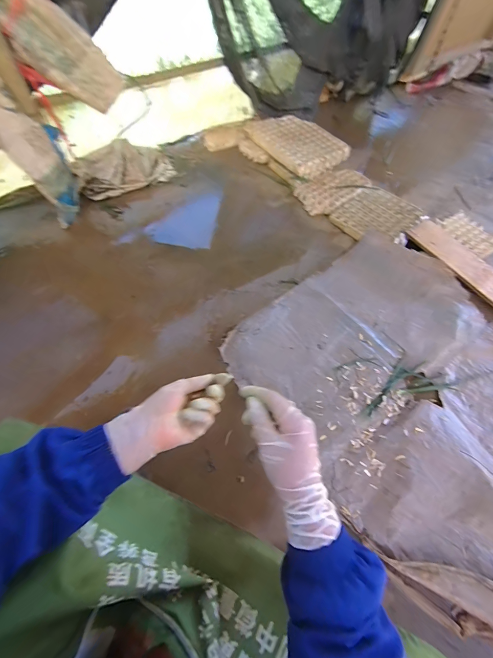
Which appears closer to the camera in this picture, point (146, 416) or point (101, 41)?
point (146, 416)

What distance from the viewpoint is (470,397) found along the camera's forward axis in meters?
0.919

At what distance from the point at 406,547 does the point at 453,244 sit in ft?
3.532

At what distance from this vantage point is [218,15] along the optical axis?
3.539ft

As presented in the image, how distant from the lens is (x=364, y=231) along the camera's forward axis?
1205 mm

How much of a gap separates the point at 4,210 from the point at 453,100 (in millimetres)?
2527

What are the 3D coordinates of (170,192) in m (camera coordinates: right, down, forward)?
(-0.353, -0.630, 1.363)

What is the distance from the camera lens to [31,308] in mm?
1391

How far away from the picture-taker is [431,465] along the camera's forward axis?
2.526ft

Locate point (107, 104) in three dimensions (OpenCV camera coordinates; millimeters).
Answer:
(-493, -794, 1044)

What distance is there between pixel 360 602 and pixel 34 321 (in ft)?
5.451

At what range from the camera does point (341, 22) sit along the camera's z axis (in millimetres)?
1354

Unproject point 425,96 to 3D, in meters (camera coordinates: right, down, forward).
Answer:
(1.101, -1.428, 1.812)

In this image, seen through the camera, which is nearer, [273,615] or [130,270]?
[273,615]

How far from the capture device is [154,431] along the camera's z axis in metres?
0.335

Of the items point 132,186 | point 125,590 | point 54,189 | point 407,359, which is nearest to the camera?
point 125,590

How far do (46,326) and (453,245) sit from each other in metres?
1.902

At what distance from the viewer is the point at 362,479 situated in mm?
783

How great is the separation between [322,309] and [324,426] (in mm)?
407

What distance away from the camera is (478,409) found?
2.966 feet

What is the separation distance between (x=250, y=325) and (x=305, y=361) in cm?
21.4

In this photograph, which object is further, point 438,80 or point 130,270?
point 438,80

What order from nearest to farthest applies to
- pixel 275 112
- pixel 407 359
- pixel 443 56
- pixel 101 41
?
pixel 407 359 → pixel 275 112 → pixel 443 56 → pixel 101 41
